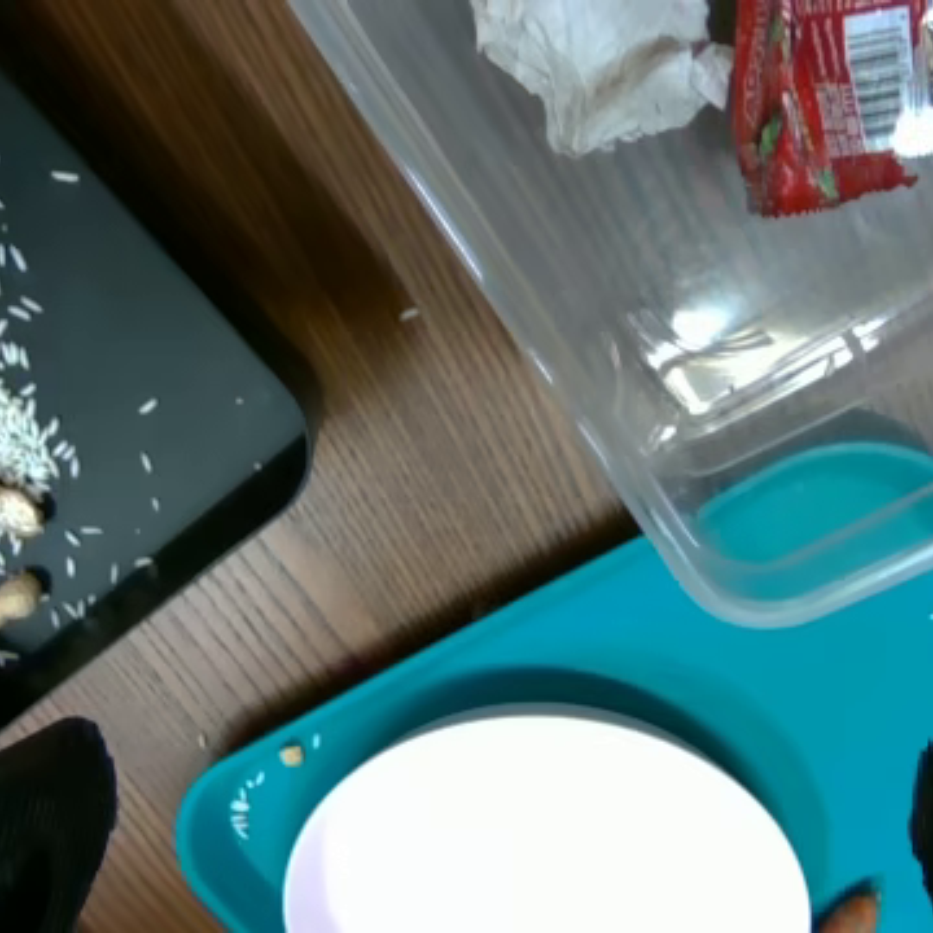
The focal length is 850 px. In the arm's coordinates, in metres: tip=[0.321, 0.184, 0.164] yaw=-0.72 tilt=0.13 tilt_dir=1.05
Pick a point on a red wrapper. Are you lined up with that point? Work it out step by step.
Red wrapper: pixel (833, 79)
Going straight down, the gripper lands at: (527, 395)
Offset right in the picture ≈ 0.072 m
Offset up in the picture ≈ 0.087 m
Picture right, in the arm's axes = (cos(yaw), sin(yaw)) = (cos(-0.72), sin(-0.72)) = (0.752, -0.659)
Picture up, in the arm's axes = (-sin(yaw), cos(yaw)) = (0.659, 0.752)
Move = offset right * picture right + offset up * picture up = 0.072 * (0.752, -0.659) + 0.087 * (0.659, 0.752) = (0.111, 0.018) m
Target = tip + move = (0.321, 0.184) + (0.111, 0.018) = (0.432, 0.202) m
Length of the move = sqrt(0.111^2 + 0.018^2) = 0.112 m
Lined up (within 0.02 m)? 0.112 >= 0.02, so no
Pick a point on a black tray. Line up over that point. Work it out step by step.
Black tray: pixel (130, 340)
Going straight down, the gripper lands at: (527, 395)
Offset right in the picture ≈ -0.119 m
Offset up in the picture ≈ 0.015 m
Picture right, in the arm's axes = (cos(yaw), sin(yaw)) = (cos(-0.72), sin(-0.72)) = (0.752, -0.659)
Picture up, in the arm's axes = (-sin(yaw), cos(yaw)) = (0.659, 0.752)
Move = offset right * picture right + offset up * picture up = -0.119 * (0.752, -0.659) + 0.015 * (0.659, 0.752) = (-0.080, 0.090) m
Target = tip + move = (0.321, 0.184) + (-0.080, 0.090) = (0.241, 0.274) m
Length of the move = sqrt((-0.080)^2 + 0.090^2) = 0.120 m
Already lined up (within 0.02 m)? 0.120 >= 0.02, so no
